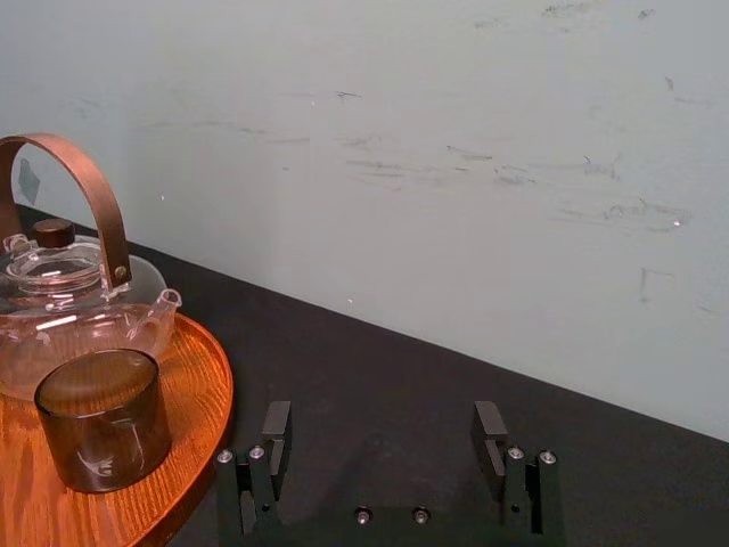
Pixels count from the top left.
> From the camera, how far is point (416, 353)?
429 mm
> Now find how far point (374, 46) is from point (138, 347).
311 mm
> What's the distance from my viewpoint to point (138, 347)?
333 mm
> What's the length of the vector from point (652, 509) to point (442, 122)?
318 mm
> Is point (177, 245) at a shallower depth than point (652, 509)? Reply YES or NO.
NO
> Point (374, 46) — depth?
383 mm
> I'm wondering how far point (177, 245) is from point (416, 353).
372 mm
